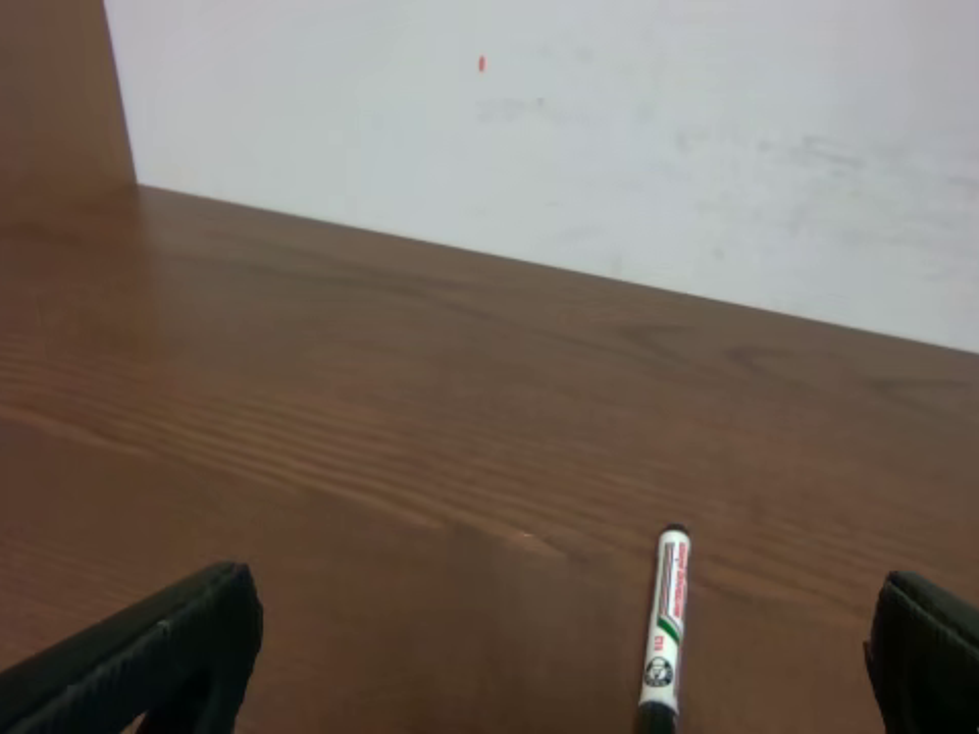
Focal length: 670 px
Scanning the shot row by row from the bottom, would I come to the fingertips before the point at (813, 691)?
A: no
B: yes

A

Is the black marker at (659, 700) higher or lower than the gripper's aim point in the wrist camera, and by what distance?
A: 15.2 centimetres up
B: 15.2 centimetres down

B

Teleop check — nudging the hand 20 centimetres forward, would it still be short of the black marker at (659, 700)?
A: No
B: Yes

A

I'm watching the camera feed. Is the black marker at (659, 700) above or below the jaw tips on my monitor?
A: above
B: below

B

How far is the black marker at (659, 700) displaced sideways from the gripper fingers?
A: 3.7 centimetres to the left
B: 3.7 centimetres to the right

B

